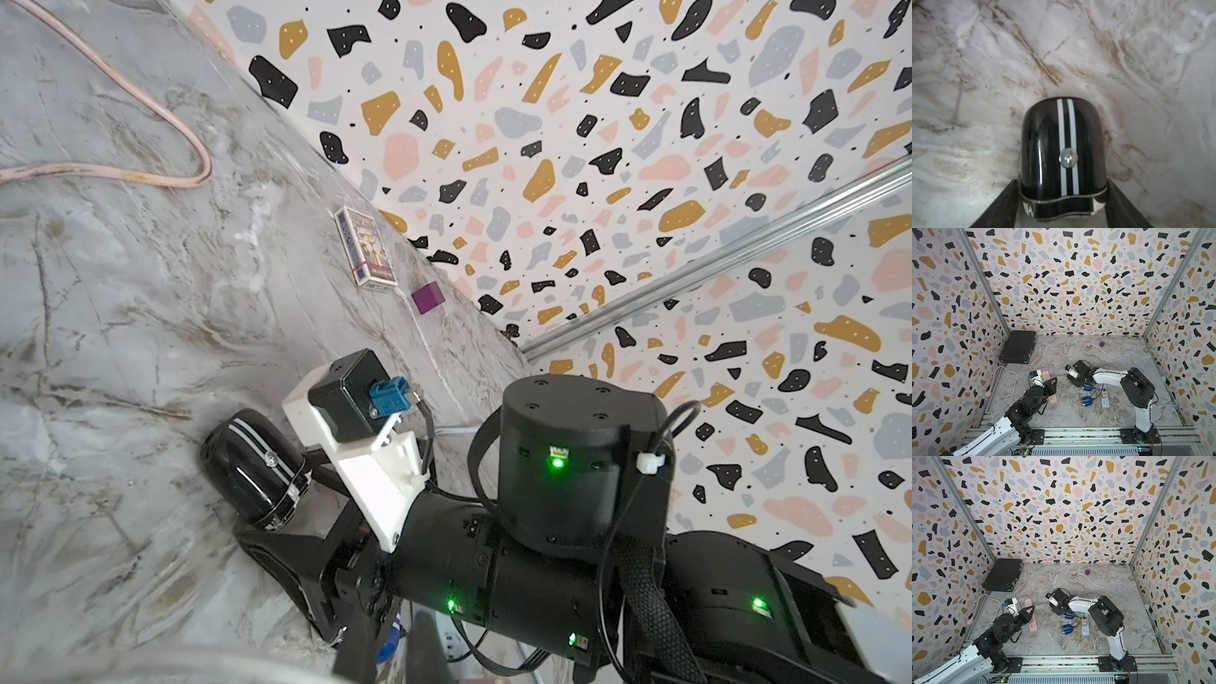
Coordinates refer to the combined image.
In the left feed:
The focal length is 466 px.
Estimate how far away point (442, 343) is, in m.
0.64
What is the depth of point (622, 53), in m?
0.54
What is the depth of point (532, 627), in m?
0.21
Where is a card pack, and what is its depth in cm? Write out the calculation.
Pixel: (367, 250)
Opposite edges: (352, 207), (377, 287)
Apparent size = √((377 − 352)² + (287 − 207)²) = 84 px
Physical size ≈ 9.2 cm
Depth = focal length × physical size ÷ apparent size = 466 × 9.2 ÷ 84 = 51.0 cm
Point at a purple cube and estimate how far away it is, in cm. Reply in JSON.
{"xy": [427, 297], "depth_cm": 60.7}
